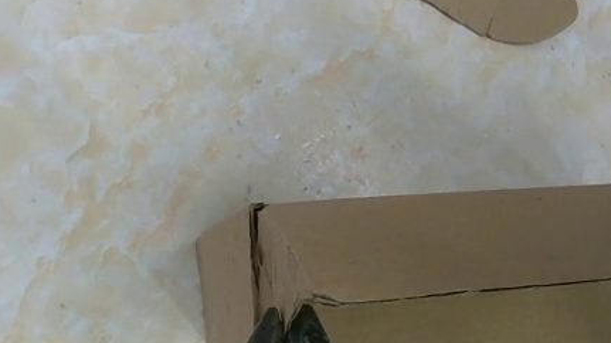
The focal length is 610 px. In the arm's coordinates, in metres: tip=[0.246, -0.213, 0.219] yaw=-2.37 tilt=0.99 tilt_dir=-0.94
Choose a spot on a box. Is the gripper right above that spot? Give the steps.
Box: at (478, 289)
Spot straight below the gripper: (216, 314)
Error right in the image ≈ 0.049 m
Error up in the image ≈ 0.007 m
Image right, in the arm's axes = (cos(yaw), sin(yaw)) = (cos(-2.37), sin(-2.37)) = (-0.717, -0.697)
Image up, in the arm's axes = (-sin(yaw), cos(yaw)) = (0.697, -0.717)
Move = error right × image right + error up × image up = 0.049 × (-0.717, -0.697) + 0.007 × (0.697, -0.717) = (-0.030, -0.039) m
Target = tip + move = (0.246, -0.213) + (-0.030, -0.039) = (0.216, -0.252) m
Length of the move = √((-0.030)² + (-0.039)²) = 0.049 m
Lined up (within 0.02 m)? 0.049 ≥ 0.02, so no
